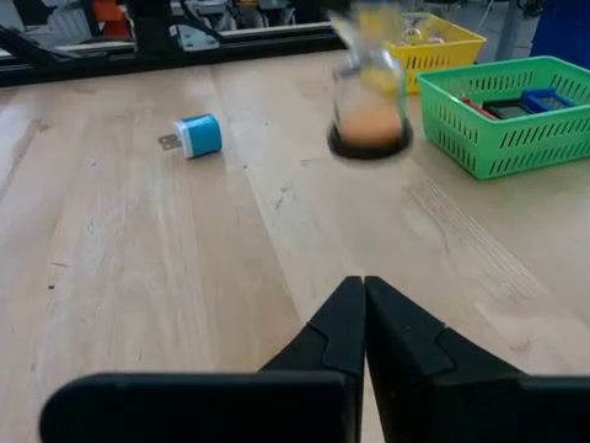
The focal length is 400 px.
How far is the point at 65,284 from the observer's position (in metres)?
0.247

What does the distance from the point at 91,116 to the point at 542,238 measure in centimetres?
44.9

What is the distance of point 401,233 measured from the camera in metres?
0.265

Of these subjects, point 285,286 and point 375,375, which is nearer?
point 375,375

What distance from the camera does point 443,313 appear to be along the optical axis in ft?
0.690

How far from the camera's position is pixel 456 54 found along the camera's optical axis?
428mm

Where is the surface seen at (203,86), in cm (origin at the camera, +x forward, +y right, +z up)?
(51.0, -11.3, 16.8)

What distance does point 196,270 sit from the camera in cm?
24.9

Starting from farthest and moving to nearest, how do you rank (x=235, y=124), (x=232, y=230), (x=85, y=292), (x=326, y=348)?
1. (x=235, y=124)
2. (x=232, y=230)
3. (x=85, y=292)
4. (x=326, y=348)

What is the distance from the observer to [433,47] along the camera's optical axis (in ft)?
1.375

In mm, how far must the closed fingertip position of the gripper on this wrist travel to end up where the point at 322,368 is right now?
51

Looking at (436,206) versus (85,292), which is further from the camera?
(436,206)

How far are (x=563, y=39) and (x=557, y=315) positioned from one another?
3027 mm

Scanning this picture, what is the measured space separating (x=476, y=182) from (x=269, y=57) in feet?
1.315

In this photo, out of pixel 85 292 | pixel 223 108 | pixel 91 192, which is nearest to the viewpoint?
pixel 85 292

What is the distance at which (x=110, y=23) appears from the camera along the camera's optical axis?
7.443 ft

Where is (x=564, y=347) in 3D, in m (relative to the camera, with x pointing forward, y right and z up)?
(0.188, 0.134, -0.062)

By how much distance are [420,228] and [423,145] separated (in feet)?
0.398

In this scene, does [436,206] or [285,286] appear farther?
[436,206]

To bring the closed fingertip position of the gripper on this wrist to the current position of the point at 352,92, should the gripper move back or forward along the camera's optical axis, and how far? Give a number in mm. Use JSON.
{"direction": "forward", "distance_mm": 80}

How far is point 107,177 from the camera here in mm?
344

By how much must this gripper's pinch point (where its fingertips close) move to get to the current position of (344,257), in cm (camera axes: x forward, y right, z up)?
(14.2, 1.3, -0.3)

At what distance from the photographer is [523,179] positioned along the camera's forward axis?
12.13 inches

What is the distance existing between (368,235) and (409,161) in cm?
10.7

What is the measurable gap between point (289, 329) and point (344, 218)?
0.101m

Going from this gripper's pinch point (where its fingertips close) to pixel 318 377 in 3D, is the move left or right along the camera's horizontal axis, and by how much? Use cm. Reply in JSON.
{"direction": "left", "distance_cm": 1.6}

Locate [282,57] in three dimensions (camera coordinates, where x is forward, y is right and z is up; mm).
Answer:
(599, -18, 244)
